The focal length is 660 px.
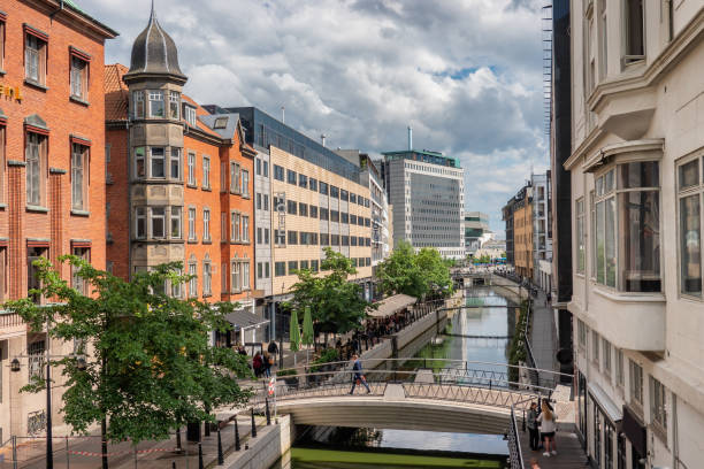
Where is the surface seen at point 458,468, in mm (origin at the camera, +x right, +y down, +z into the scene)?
(4133, 9093, 25766)

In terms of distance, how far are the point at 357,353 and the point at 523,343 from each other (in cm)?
1186

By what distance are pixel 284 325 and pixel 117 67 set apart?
22905 mm

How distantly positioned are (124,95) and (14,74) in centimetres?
1407

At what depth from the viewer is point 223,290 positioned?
40688mm

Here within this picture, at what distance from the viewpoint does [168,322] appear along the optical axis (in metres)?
18.2

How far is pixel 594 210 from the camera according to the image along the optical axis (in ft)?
50.1

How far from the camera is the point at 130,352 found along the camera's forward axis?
16000 mm

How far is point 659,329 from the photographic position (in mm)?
10156

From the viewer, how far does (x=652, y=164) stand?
10250 millimetres

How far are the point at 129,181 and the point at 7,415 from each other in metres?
15.9

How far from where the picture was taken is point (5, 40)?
20.7 meters

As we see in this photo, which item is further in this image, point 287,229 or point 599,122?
point 287,229

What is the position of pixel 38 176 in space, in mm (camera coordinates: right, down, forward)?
(-10618, -1968, 22469)

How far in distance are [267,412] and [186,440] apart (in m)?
4.00

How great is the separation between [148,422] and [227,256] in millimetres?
24280

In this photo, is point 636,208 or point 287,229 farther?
point 287,229

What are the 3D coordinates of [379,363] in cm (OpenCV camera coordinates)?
(185, 884, 4531)

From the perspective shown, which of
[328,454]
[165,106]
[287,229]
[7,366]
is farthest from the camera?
[287,229]

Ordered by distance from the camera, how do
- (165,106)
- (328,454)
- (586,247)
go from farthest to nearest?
1. (165,106)
2. (328,454)
3. (586,247)

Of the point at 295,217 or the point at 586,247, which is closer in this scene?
the point at 586,247

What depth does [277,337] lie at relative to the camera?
1955 inches

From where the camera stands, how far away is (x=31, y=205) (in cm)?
2194
